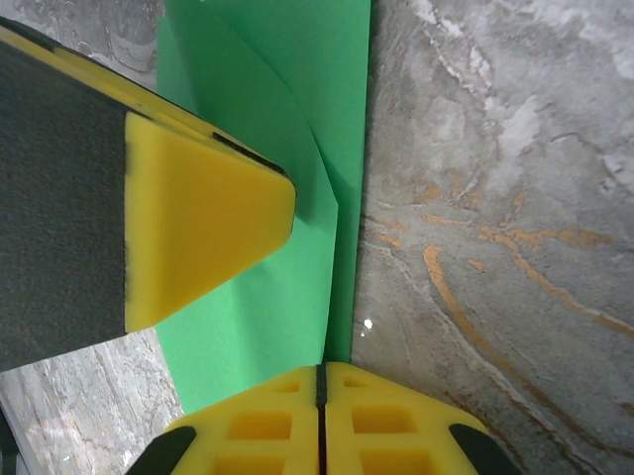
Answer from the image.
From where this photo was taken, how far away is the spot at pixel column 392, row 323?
8.5 cm
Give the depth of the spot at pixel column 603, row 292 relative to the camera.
6.0 cm
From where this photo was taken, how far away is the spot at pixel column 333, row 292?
9.3 cm
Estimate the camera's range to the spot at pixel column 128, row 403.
17.3 cm
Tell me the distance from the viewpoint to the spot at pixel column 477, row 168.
7.2 cm
